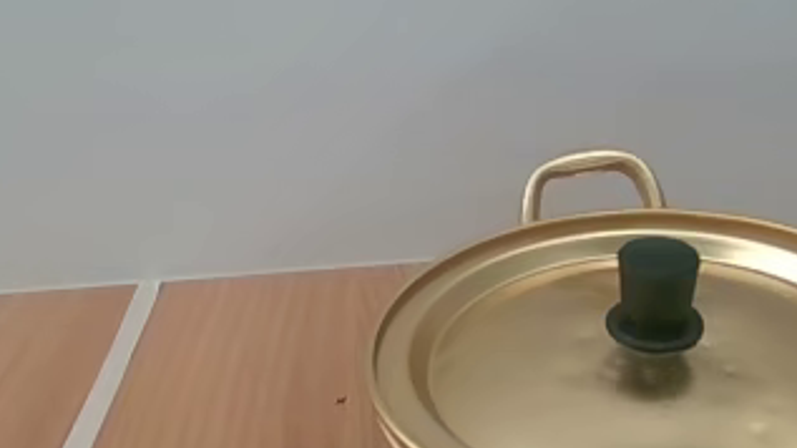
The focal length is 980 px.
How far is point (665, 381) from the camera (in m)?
0.263
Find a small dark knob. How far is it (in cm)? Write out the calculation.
Location: (652, 323)
Edges: (654, 237), (654, 353)
Size in pixels = 353 − 237 = 116 px
True size ≈ 3.3 cm
Distance from the camera = focal length × true size / size in pixels = 980 × 3.3 / 116 = 27.9 cm
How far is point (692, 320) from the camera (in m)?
0.283
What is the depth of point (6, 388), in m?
0.426
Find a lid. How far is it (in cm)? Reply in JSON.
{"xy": [634, 373], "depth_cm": 26.7}
